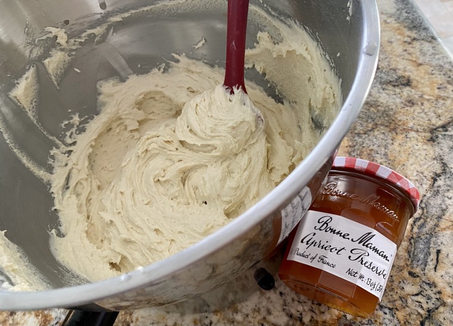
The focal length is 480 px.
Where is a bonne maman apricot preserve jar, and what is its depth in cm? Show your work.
Location: (350, 236)
Edges: (319, 300), (384, 167)
Apparent size = sqrt((384 - 319)^2 + (300 - 167)^2) = 148 px
True size: about 10.8 cm
Depth = focal length * true size / apparent size = 480 * 10.8 / 148 = 35.0 cm
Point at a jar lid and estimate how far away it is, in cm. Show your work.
Location: (381, 174)
Edges: (337, 157), (419, 194)
Apparent size = sqrt((419 - 337)^2 + (194 - 157)^2) = 90 px
True size: about 6.7 cm
Depth = focal length * true size / apparent size = 480 * 6.7 / 90 = 35.7 cm
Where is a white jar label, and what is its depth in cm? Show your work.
Location: (344, 250)
Edges: (298, 229), (390, 270)
Apparent size = sqrt((390 - 298)^2 + (270 - 229)^2) = 101 px
True size: about 7.2 cm
Depth = focal length * true size / apparent size = 480 * 7.2 / 101 = 34.2 cm
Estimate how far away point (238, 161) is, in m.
0.442
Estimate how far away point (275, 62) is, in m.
0.457
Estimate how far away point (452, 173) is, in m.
0.424
